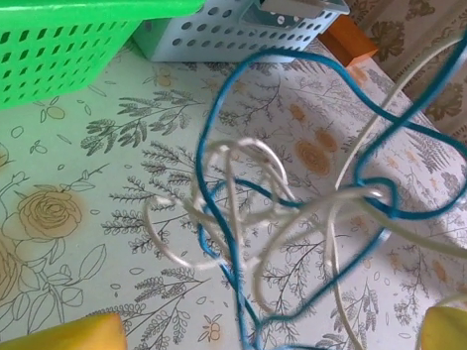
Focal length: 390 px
Q: Of the right or left border of the picture, which does the green basket seen at column 39, row 19 sit nearer to?
A: left
Q: Suppose the green basket seen at column 39, row 19 gets nudged to the left in the picture; would it end up more centred?
A: no
